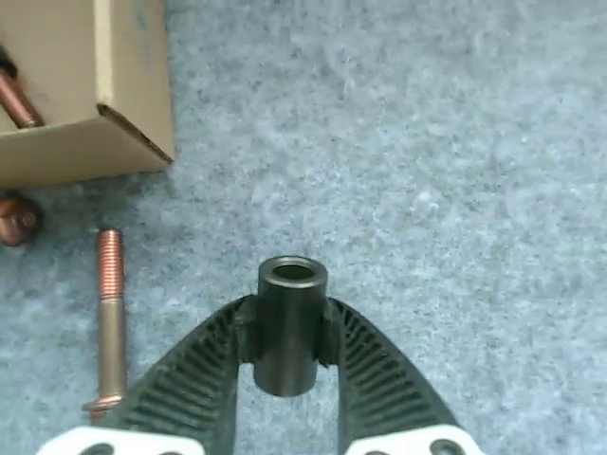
**Question:** At what distance from the camera does the copper bolt at (110,318) appear?
**Answer:** 16.5 centimeters

**Question:** The upright black sleeve at (291,323) vs point (18,25): is the first one farther from the camera? Write 1 for yes and 0 for no.
**Answer:** 0

**Question:** Check whether the distance from the camera to point (174,80) exceeds 14 centimeters. Write 1 for yes and 0 for no.
**Answer:** 1

**Question:** What's the distance to point (217,256) from the camera position?
**Answer:** 17.2 centimeters

**Question:** Q: distance between the upright black sleeve at (291,323) and the copper bolt at (110,318)?
**Answer:** 9.2 centimeters

**Question:** Point (432,346) is how far from the camera?
**Answer:** 16.1 centimeters

